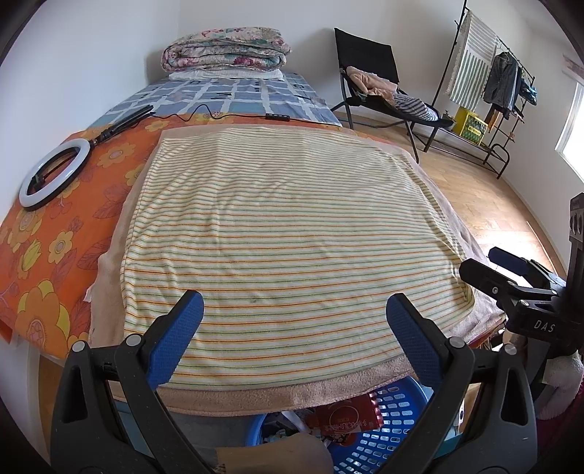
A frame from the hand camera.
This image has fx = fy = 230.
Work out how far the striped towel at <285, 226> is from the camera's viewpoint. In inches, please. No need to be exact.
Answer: That's 12 in.
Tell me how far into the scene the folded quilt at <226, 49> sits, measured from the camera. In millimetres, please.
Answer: Maybe 906 mm.
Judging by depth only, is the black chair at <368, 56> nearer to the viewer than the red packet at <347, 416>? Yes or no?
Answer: no
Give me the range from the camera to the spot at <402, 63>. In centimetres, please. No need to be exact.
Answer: The depth is 133 cm.
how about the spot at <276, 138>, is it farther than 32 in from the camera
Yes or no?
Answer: no
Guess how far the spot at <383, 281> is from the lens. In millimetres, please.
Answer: Close to 266 mm.
